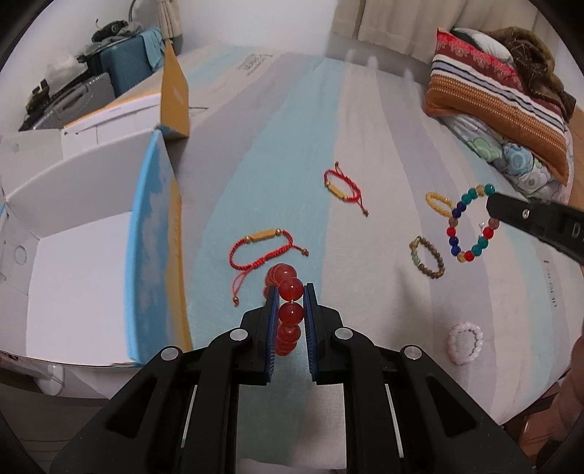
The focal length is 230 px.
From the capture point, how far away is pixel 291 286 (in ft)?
0.394

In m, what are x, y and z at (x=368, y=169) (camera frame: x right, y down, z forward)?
(0.141, -0.130, 0.377)

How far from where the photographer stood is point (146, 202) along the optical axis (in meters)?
0.154

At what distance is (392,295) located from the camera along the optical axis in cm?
24.4

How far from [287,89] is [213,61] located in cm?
47.8

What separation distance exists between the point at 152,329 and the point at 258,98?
1.993 feet

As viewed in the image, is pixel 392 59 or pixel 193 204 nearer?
pixel 193 204

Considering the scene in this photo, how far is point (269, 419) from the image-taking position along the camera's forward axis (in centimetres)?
16.3

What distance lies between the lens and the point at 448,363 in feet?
0.648

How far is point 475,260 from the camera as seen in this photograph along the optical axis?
0.950 feet

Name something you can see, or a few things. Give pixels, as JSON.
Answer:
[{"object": "pale pink bead bracelet", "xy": [465, 343]}]

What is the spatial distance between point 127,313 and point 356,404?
12.4 cm

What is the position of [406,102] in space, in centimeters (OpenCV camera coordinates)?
(44.8, -53.6, 66.4)

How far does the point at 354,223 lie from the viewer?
0.974 ft

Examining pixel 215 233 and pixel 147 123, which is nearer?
pixel 215 233

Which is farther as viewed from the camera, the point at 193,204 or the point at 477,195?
the point at 193,204

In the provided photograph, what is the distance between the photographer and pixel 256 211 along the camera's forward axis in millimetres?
291

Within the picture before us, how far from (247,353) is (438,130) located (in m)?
0.860
